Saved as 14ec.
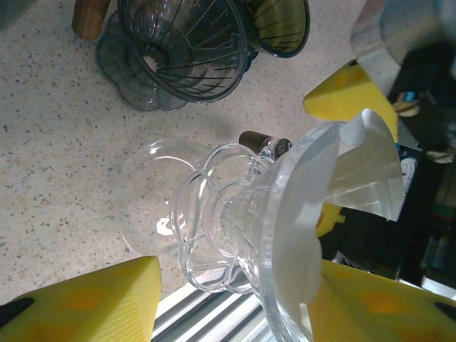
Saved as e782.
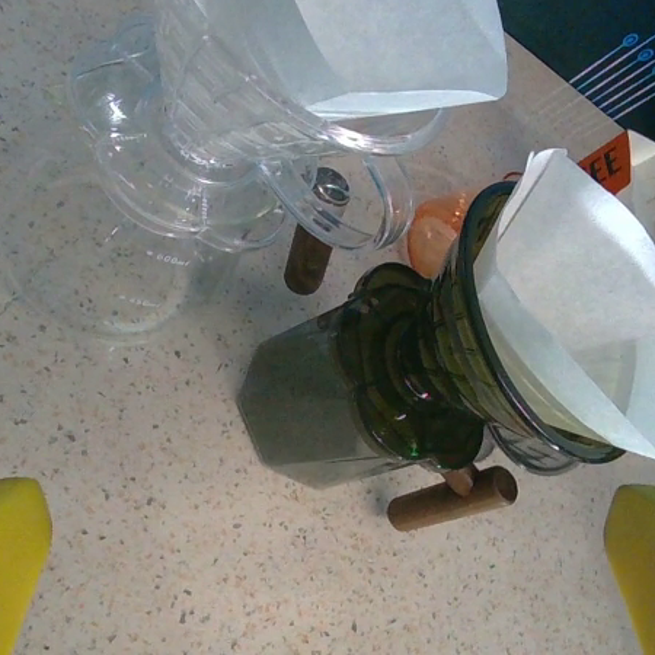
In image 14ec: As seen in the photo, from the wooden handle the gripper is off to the right.
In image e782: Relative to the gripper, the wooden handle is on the right.
